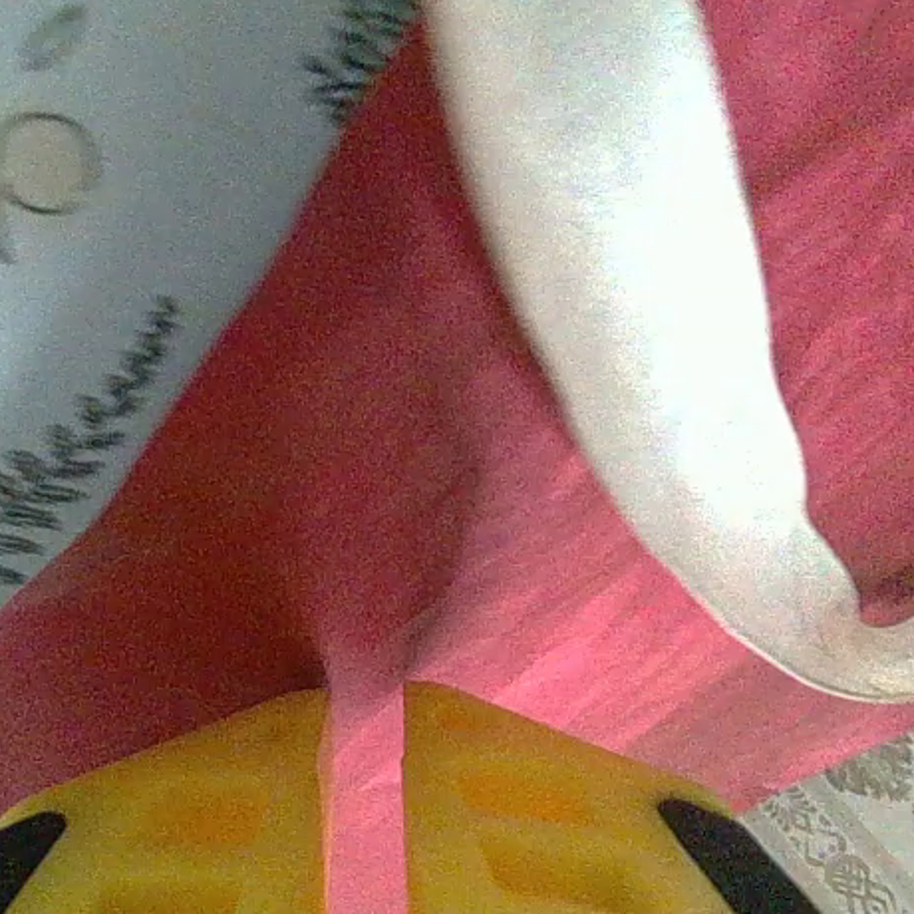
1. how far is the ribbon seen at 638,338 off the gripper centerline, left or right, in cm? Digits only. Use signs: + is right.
2.7
